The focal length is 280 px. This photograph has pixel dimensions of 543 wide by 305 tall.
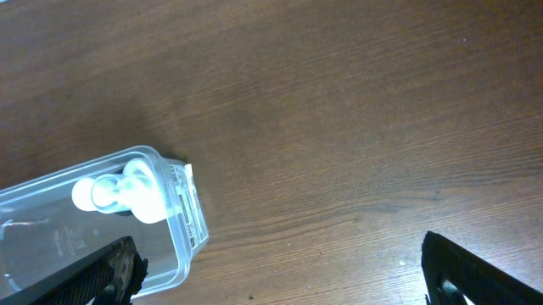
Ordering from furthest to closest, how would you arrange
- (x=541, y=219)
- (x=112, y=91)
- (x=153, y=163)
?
1. (x=112, y=91)
2. (x=541, y=219)
3. (x=153, y=163)

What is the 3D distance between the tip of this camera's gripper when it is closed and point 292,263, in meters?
0.26

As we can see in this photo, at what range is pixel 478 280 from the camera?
65 mm

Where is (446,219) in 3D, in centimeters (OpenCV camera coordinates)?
(20.4, 7.9, 31.3)

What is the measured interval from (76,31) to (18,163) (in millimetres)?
202

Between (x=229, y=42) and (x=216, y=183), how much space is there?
0.18 m

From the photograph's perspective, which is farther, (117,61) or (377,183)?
(117,61)

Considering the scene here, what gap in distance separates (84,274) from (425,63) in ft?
1.22

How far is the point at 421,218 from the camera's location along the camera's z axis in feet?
1.04

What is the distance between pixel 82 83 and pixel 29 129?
0.10 m

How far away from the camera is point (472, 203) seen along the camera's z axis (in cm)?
31.1

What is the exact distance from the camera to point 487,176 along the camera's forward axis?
0.31 metres

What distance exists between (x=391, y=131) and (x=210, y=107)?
0.22m

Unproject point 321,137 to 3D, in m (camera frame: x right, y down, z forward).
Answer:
(0.064, -0.017, 0.335)

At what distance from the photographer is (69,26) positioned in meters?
0.38

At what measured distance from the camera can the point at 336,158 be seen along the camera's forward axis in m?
0.33

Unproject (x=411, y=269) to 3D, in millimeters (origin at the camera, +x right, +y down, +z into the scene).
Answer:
(165, 137, 315)

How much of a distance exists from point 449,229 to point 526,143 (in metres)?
0.13

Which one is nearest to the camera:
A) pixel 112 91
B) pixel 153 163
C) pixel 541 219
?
pixel 153 163

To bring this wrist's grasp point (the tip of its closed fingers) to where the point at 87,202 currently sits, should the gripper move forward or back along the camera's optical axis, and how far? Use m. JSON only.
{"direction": "forward", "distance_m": 0.147}

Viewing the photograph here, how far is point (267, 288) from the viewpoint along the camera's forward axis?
33.3 cm

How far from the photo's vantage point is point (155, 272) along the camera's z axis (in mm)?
349

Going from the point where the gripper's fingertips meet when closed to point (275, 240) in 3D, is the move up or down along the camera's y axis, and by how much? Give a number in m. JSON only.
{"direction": "down", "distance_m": 0.073}

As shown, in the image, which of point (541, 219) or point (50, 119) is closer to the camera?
point (541, 219)

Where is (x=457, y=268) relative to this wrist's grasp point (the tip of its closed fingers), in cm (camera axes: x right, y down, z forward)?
(5.0, -0.4, -2.3)

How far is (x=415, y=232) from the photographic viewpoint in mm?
316

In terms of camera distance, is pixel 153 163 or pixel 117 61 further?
pixel 117 61
